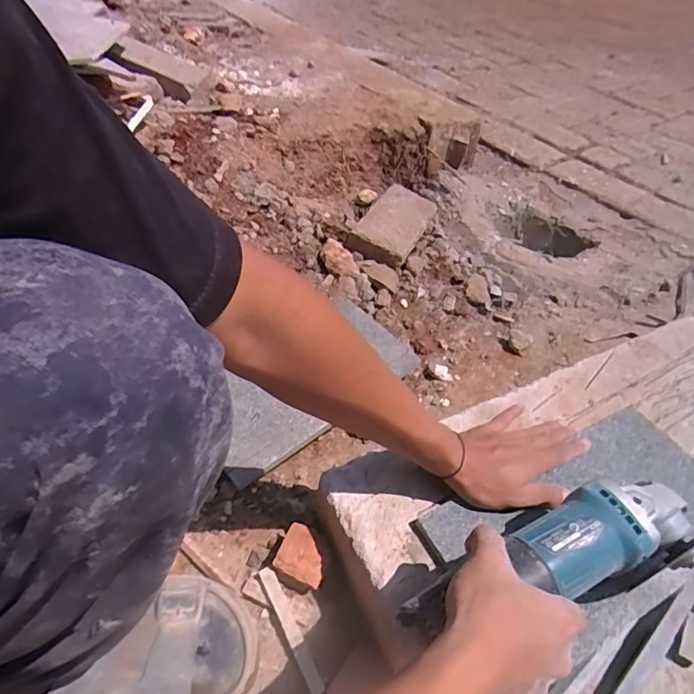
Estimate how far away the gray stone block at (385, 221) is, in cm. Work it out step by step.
Opposite edges: (412, 191), (368, 259)
Real size ~ 15.1 cm
Size in pixels = sqrt((412 - 368)**2 + (259 - 191)**2) = 81 px
Focal length ~ 490 px
Distance = focal length * real size / size in pixels = 490 * 15.1 / 81 = 91.3 cm
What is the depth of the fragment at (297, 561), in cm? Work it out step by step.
Opposite edges: (297, 522), (297, 590)
Real size ~ 7.0 cm
Size in pixels = 590 - 522 = 68 px
Distance = focal length * real size / size in pixels = 490 * 7.0 / 68 = 50.4 cm
